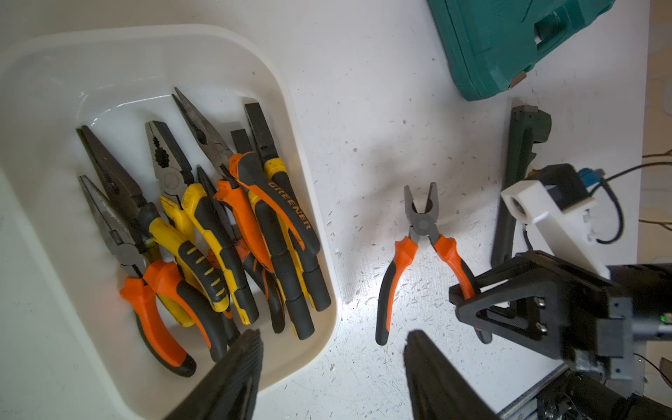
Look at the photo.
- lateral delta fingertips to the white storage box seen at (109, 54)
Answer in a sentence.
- In the left-right direction, the white storage box seen at (109, 54) is displaced from the claw by 0.136 m left.
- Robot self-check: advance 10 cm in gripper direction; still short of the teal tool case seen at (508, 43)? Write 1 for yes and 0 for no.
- 1
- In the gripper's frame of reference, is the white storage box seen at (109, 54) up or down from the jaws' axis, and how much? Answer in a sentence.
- In the gripper frame, the vertical correction needed to align with the white storage box seen at (109, 54) is 0.102 m up.
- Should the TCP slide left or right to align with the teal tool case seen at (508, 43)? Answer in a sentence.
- Horizontally, the teal tool case seen at (508, 43) is offset from the gripper to the right.
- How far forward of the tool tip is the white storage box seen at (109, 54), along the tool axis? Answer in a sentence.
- The approach depth from the fingertips to the white storage box seen at (109, 54) is about 0.104 m.
